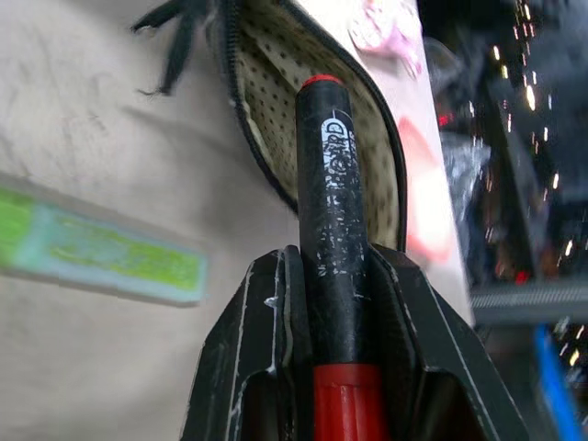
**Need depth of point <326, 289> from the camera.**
8.1 cm

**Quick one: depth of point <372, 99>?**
14.0 cm

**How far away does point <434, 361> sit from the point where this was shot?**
5.8 cm

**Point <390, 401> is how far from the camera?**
6.9 cm

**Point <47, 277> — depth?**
14.5 cm

